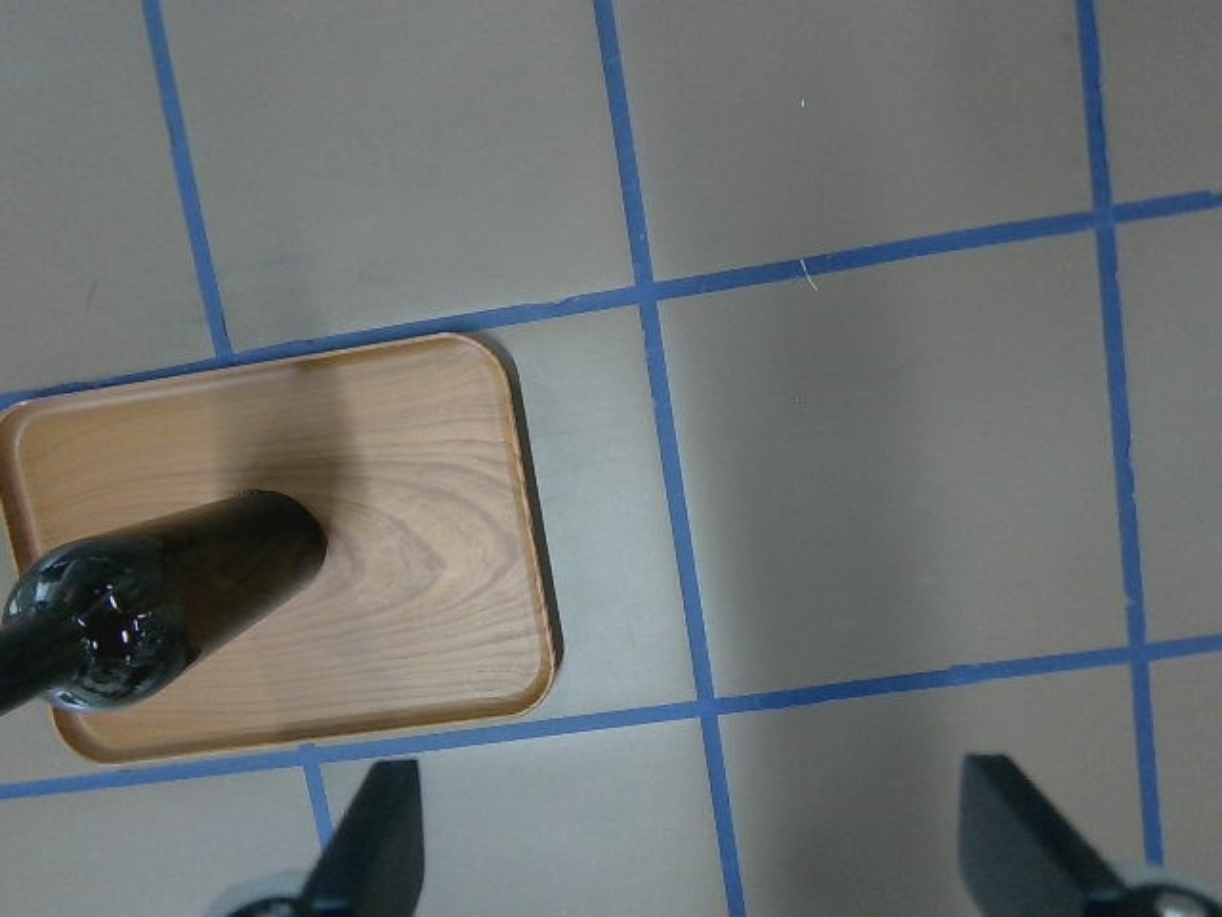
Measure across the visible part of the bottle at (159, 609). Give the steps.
Physical span ≈ 6.9 cm
Edges: (135, 525), (178, 676)
Span in the image = √((178 − 135)² + (676 − 525)²) = 157 px
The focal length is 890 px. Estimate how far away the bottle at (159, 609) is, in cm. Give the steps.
Depth = focal length × physical span / span in the image = 890 × 6.9 / 157 = 39.1 cm
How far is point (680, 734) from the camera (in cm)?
51.7
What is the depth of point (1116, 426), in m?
0.476
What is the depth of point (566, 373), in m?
0.493
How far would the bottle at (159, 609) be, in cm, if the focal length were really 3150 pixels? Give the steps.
Depth = focal length × physical span / span in the image = 3150 × 6.9 / 157 = 138.4 cm
